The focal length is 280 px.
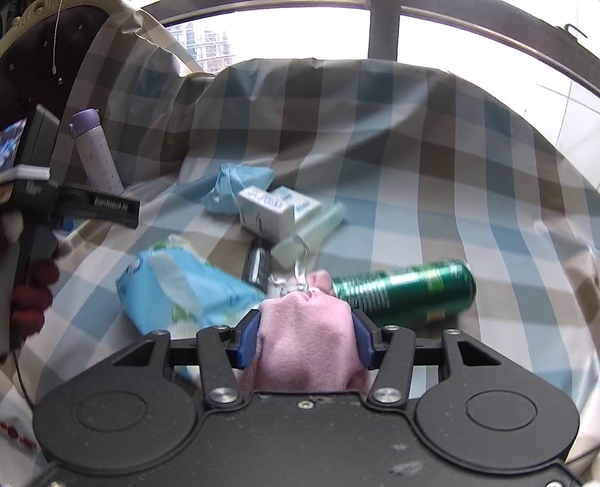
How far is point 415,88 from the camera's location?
39.7 cm

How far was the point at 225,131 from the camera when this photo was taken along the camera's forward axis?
1.542ft

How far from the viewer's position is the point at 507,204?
377 millimetres

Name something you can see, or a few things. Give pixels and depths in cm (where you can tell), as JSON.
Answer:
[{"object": "pink cloth pouch", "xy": [306, 337]}, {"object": "checked cloth", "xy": [413, 180], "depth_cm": 40.4}]

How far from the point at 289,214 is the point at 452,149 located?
30.5 cm

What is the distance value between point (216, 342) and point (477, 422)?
3.34 inches

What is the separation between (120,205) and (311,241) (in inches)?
8.21

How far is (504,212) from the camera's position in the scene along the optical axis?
0.373 m

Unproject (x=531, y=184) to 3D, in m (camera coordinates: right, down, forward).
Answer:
(0.407, -0.115, 0.375)

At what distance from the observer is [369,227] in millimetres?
361

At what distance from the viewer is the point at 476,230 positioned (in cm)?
35.5

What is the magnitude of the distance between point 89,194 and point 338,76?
418 mm

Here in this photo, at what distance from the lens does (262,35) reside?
57.9 cm

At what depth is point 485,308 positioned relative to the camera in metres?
0.254

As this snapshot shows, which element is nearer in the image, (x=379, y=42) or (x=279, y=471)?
(x=279, y=471)

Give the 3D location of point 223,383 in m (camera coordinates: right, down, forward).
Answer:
(-0.022, 0.036, 0.066)

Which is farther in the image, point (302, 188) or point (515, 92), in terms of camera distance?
point (515, 92)
